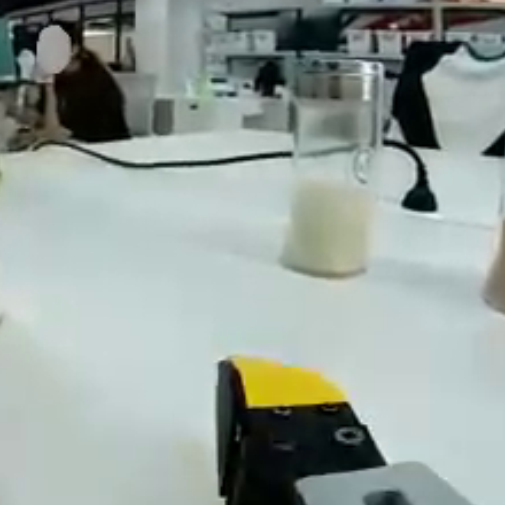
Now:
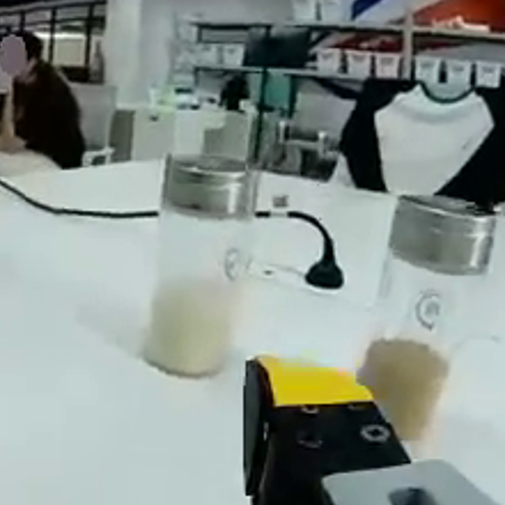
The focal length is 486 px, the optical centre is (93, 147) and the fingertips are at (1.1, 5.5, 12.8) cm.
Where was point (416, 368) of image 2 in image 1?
out of view
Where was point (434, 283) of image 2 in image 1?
out of view
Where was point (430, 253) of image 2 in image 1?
out of view
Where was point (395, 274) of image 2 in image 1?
out of view
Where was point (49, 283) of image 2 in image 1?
[163, 218]
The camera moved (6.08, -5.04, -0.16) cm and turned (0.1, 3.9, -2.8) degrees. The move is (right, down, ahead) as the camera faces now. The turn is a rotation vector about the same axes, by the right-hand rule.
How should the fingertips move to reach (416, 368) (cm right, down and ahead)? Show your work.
In image 1: out of view, so can't triangulate
Depth by eye ≈ 16.9 cm
Right of the camera ≈ 14.8 cm
Down from the camera ≈ 10.2 cm
From the fingertips = (right, down, depth) - fingertips = (14.8, 10.2, 16.9) - (1.1, 5.5, 12.8) = (13.7, 4.7, 4.1) cm
Between the fingers? no
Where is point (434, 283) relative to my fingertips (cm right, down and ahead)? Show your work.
In image 1: out of view, so can't triangulate
Depth by eye ≈ 16.6 cm
Right of the camera ≈ 14.8 cm
Down from the camera ≈ 5.9 cm
From the fingertips = (right, down, depth) - fingertips = (14.8, 5.9, 16.6) - (1.1, 5.5, 12.8) = (13.7, 0.4, 3.8) cm
Between the fingers? no
